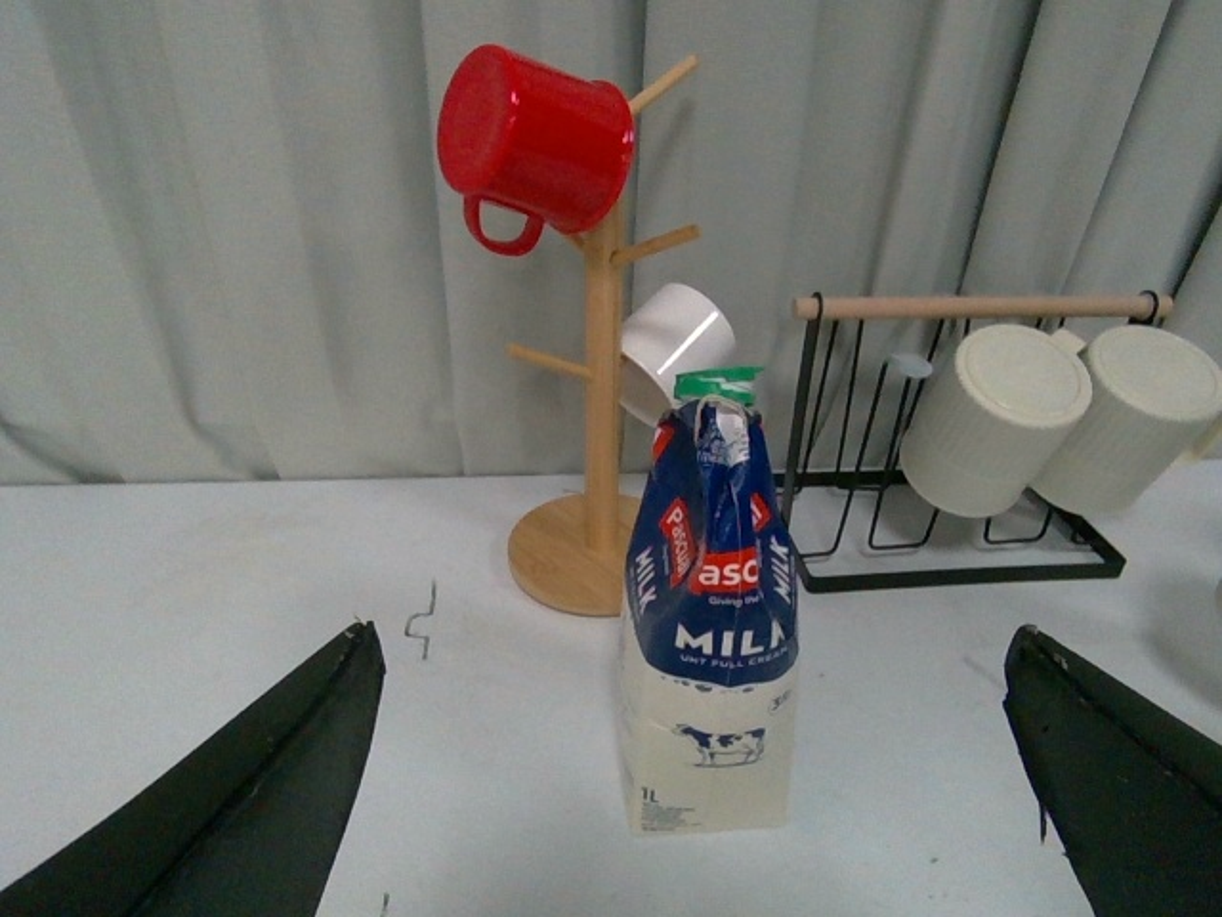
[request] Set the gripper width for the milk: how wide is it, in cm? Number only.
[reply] 7.4
